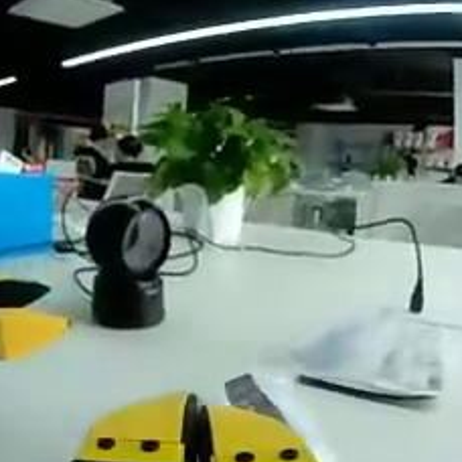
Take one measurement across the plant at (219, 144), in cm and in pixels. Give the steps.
True size: about 20.2 cm
Opposite edges: (218, 104), (222, 195)
Size in pixels = sqrt((222 - 218)^2 + (195 - 104)^2) = 91 px
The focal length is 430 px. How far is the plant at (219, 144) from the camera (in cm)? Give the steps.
Depth = focal length * true size / size in pixels = 430 * 20.2 / 91 = 95.5 cm
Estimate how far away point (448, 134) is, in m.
5.055
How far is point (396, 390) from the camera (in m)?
0.289
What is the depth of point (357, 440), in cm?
24.2
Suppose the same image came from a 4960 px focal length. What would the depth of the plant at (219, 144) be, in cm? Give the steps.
Depth = focal length * true size / size in pixels = 4960 * 20.2 / 91 = 1101.0 cm
